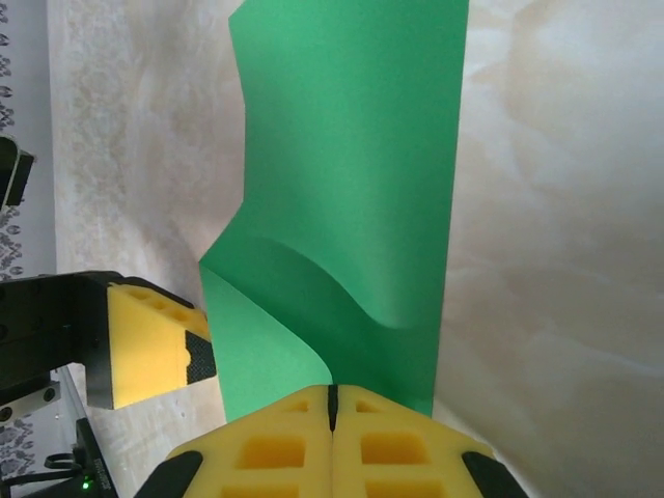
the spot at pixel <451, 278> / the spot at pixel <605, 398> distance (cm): 3.7
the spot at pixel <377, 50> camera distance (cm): 10.4
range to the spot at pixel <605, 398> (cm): 7.3
